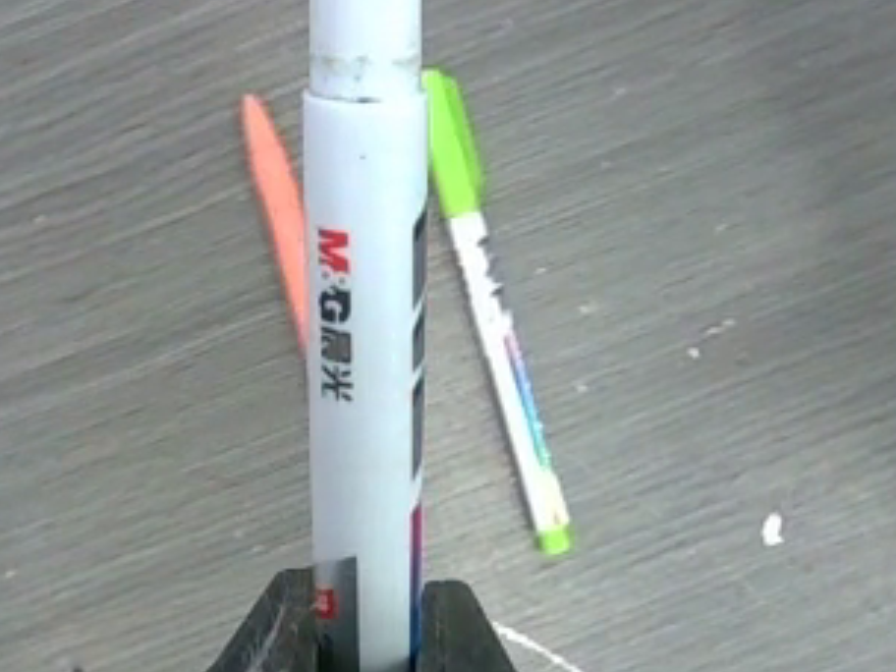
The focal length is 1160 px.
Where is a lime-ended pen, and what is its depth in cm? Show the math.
Position in the image: (490, 308)
Opposite edges: (431, 70), (553, 553)
Apparent span = √((553 − 431)² + (553 − 70)²) = 498 px
Real span ≈ 13.9 cm
Depth = focal length × real span ÷ apparent span = 1160 × 13.9 ÷ 498 = 32.4 cm
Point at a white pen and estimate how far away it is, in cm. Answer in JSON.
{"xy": [364, 101], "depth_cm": 9.2}
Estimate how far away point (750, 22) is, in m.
0.330
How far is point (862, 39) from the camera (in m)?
0.331
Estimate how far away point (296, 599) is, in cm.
13.0
